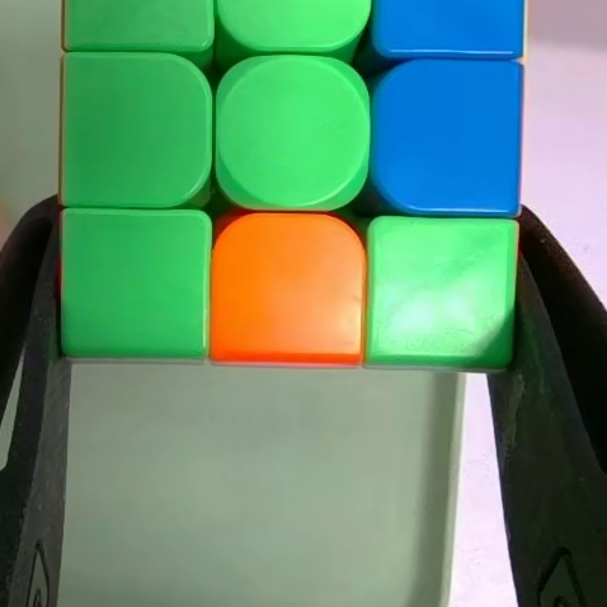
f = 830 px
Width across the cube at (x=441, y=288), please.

Around 1.9 centimeters across.

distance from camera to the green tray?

The camera is 26.6 centimeters from the green tray.

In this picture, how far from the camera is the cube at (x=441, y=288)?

Estimated at 10.8 centimeters.

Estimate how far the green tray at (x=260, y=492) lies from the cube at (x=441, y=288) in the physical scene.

17.5 centimeters or so.

